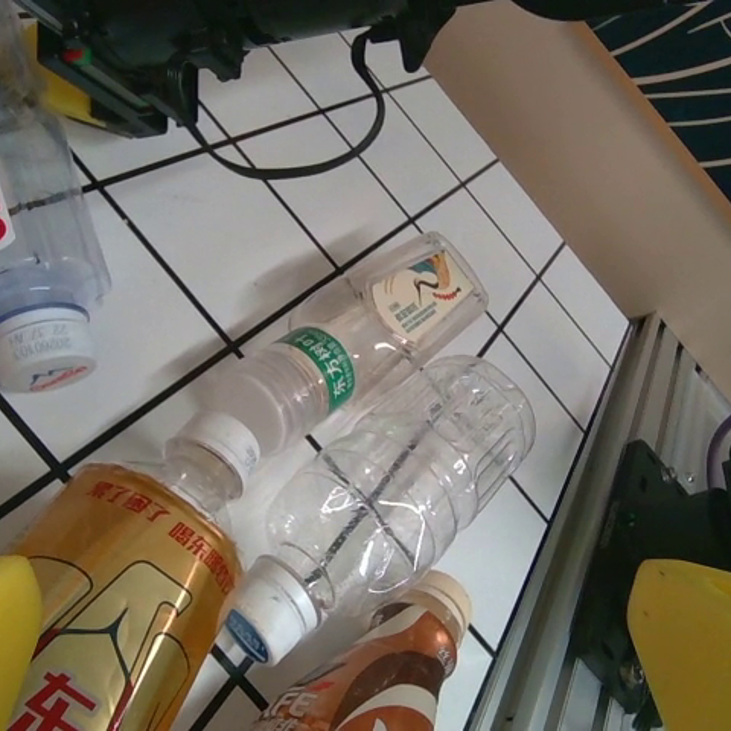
Operator: Along the approach axis only, how far from the fingertips to the orange NFC bottle at 381,686? [meters] Return JSON.
Robot: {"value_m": 0.064}
Operator: The orange NFC bottle at 381,686 is the target. How far do I shift sideways and vertically to align? [meters] Return JSON. Positive means right and up.
Robot: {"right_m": 0.017, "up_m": -0.113}
Operator: How far across, left or right, is the green label from the jaws? [meters] Return JSON. Use signs: + is right.
Robot: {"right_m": -0.007}
